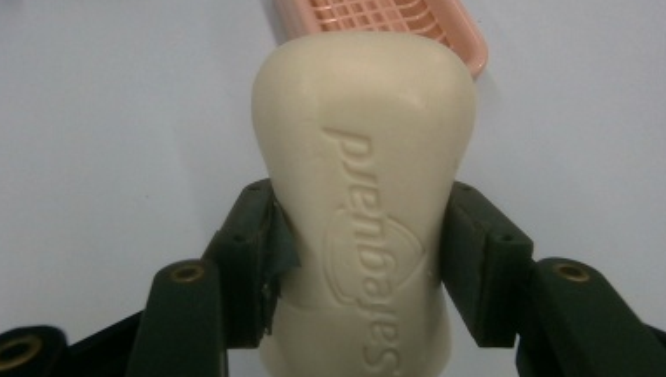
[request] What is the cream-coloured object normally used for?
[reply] Washing hands and body.
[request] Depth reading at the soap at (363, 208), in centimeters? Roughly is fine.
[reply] 8
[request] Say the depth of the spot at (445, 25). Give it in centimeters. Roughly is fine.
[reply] 20
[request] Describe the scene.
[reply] A dark two-fingered gripper is holding a cream bar of soap with "Safeguard" moulded into it. Behind it, a pink plastic tray with a grid base is partly in view on a plain pale surface.
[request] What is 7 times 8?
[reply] 7 times 8 is 56.
